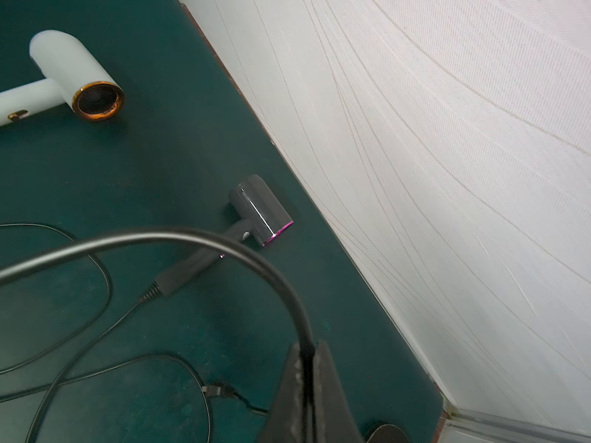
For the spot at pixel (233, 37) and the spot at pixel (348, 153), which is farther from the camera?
My answer is the spot at pixel (233, 37).
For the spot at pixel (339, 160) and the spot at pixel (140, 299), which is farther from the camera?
My answer is the spot at pixel (339, 160).
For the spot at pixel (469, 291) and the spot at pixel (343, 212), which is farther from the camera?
My answer is the spot at pixel (343, 212).
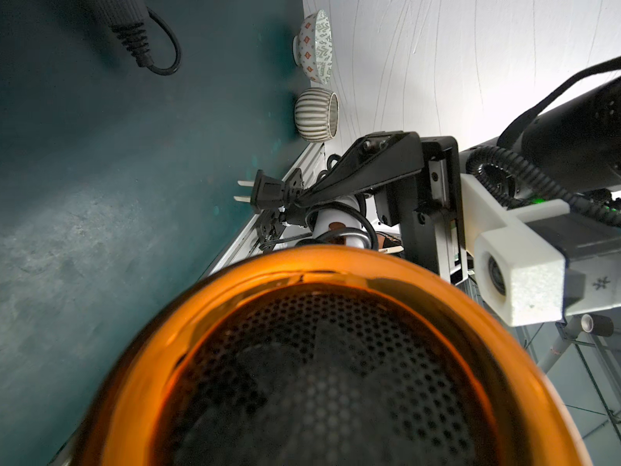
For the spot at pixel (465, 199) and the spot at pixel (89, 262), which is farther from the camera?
My answer is the spot at pixel (89, 262).
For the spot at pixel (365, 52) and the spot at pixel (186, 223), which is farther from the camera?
My answer is the spot at pixel (365, 52).
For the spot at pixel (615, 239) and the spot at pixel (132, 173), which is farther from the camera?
My answer is the spot at pixel (132, 173).
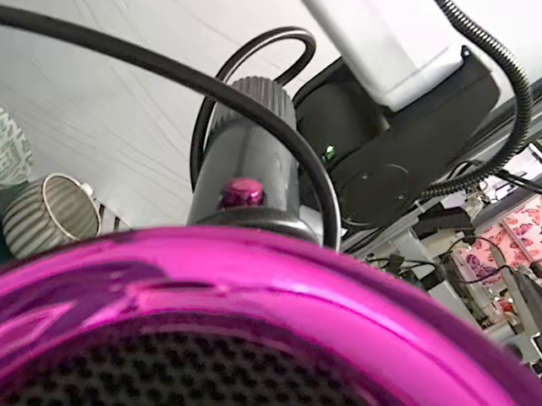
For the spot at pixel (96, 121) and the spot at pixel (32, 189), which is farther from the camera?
My answer is the spot at pixel (96, 121).
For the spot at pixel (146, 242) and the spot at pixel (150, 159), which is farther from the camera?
My answer is the spot at pixel (150, 159).
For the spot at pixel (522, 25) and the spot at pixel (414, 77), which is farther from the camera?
My answer is the spot at pixel (522, 25).
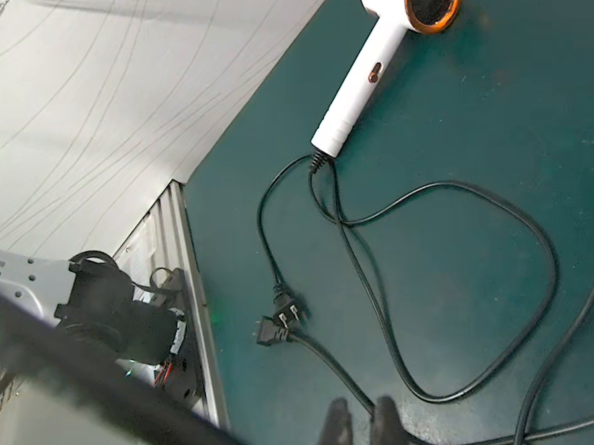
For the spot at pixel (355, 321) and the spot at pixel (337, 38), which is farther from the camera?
My answer is the spot at pixel (337, 38).
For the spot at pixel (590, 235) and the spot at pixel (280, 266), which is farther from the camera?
My answer is the spot at pixel (280, 266).
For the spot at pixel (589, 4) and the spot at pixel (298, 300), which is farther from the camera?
My answer is the spot at pixel (298, 300).
